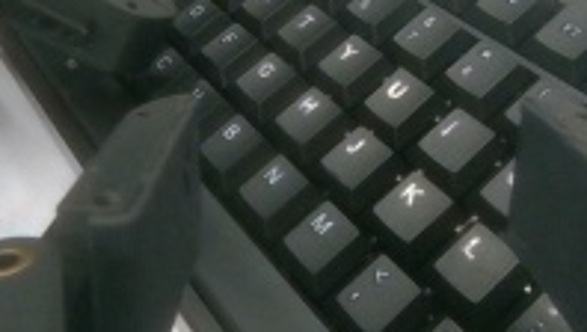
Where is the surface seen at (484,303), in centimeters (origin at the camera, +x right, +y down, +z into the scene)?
(3.8, 2.7, 13.0)

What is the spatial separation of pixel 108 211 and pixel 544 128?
0.191 feet

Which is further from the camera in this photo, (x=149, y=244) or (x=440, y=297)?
(x=440, y=297)

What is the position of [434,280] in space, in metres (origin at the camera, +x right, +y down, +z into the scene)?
(0.029, 0.023, 0.137)

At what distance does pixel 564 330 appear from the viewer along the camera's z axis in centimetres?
12.3

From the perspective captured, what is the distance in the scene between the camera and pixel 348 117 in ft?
0.538

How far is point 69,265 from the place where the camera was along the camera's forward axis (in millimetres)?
71

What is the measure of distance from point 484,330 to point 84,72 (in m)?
0.139

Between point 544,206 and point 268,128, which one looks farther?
point 268,128

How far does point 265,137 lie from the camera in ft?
0.571

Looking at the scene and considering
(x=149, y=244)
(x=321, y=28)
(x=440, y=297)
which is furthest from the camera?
(x=321, y=28)

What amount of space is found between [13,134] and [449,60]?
0.486ft

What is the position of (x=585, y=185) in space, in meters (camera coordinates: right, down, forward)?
(0.036, 0.002, 0.080)

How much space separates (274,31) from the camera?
189 millimetres

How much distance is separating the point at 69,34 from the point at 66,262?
116mm

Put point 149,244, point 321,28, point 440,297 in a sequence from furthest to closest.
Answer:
point 321,28 → point 440,297 → point 149,244

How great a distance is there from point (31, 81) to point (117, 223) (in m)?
0.162

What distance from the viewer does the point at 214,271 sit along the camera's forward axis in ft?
0.502

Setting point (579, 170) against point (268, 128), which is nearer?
point (579, 170)

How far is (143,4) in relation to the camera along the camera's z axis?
172 mm

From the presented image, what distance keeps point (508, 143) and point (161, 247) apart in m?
0.096

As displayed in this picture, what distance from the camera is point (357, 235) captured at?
14.5 centimetres

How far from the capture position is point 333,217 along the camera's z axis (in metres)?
0.149
